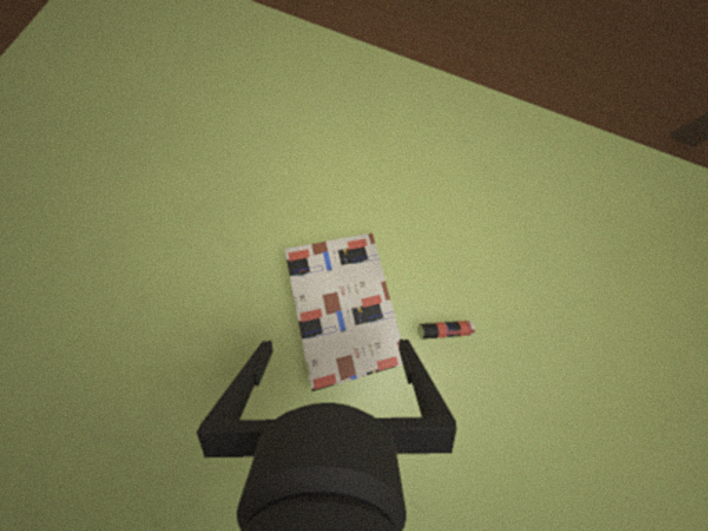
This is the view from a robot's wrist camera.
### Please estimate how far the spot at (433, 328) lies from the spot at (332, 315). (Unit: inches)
3.6 inches

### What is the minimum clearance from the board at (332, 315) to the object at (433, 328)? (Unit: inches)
0.8 inches

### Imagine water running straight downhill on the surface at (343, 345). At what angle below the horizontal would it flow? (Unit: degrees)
0°

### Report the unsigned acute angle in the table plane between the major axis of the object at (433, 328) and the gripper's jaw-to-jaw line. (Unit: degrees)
3°

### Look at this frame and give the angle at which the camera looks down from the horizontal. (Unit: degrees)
74°

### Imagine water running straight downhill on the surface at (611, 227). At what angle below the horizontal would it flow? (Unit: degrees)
0°

